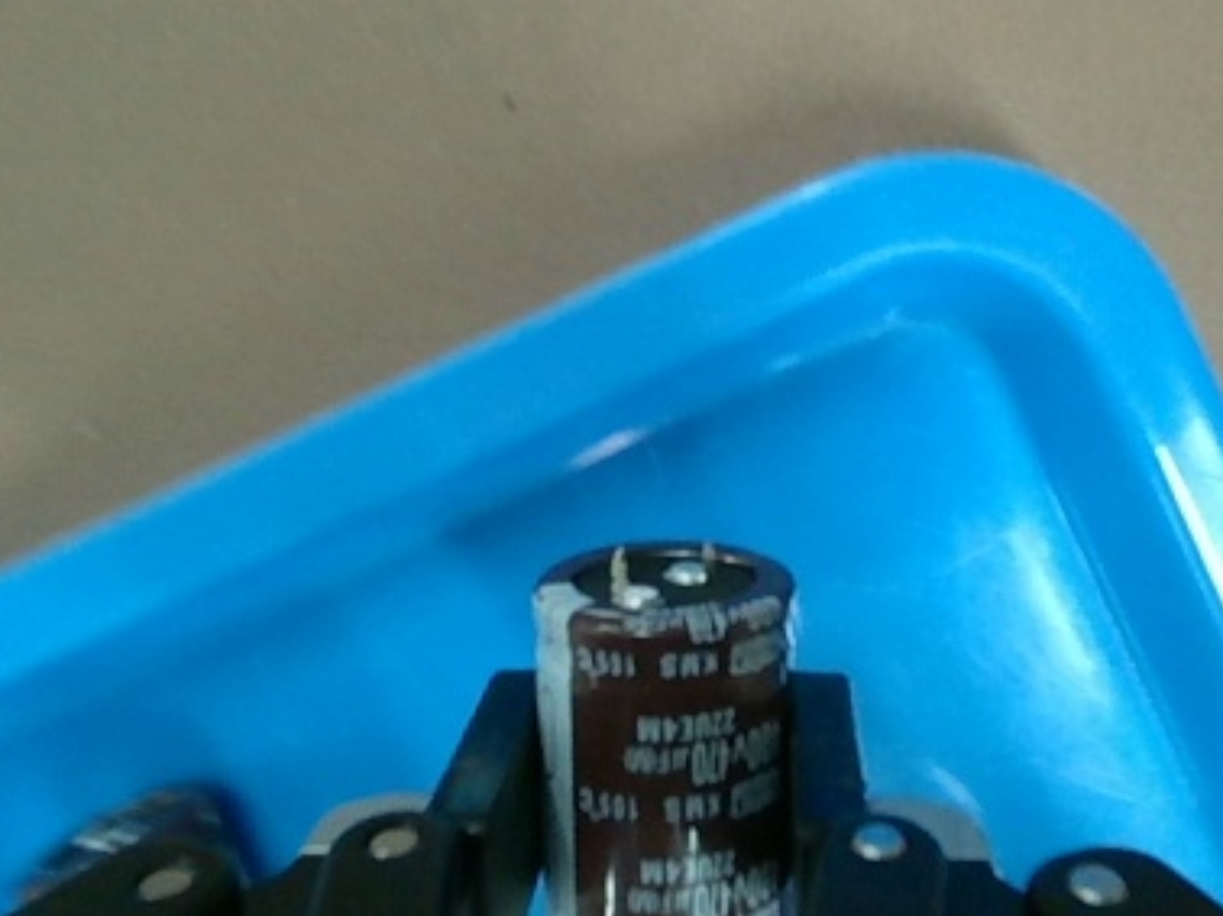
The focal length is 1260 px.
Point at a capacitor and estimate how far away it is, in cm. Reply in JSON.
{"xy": [664, 639], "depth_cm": 13.2}
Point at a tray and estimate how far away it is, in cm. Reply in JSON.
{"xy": [923, 383], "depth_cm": 19.8}
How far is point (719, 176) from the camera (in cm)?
19.9
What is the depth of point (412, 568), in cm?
20.4
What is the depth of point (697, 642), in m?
0.133
